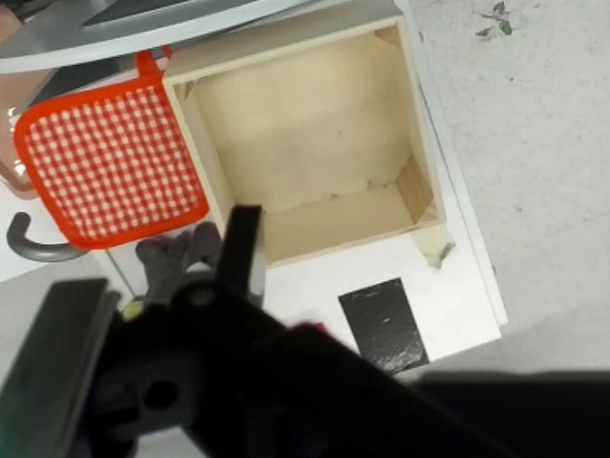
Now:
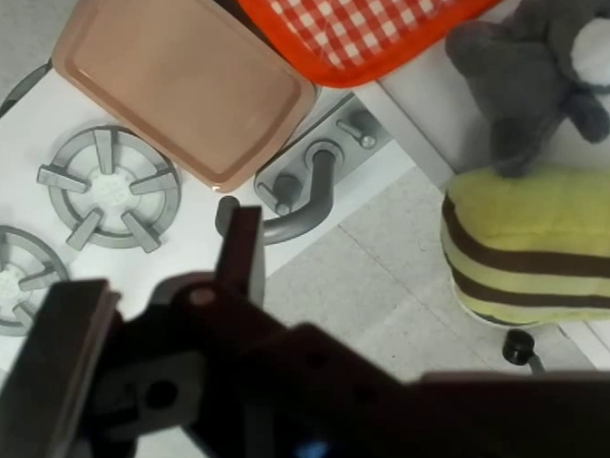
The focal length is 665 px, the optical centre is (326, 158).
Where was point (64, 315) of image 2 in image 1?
on the gripper
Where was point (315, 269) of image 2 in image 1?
hidden
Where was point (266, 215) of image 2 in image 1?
[53, 225]
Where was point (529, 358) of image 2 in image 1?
hidden
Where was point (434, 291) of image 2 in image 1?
hidden
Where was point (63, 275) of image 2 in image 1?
out of view
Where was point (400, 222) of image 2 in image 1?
hidden
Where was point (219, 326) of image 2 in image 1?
on the gripper
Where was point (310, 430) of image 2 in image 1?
on the gripper
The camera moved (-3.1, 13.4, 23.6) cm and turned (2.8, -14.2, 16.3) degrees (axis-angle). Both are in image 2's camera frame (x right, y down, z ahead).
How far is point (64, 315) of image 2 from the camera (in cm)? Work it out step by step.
Match in image 1: it moves with the camera, so can't triangulate
Depth ≈ 10.6 cm
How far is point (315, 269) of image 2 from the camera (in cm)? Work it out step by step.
Match in image 1: hidden, so can't triangulate
Depth ≈ 121.1 cm
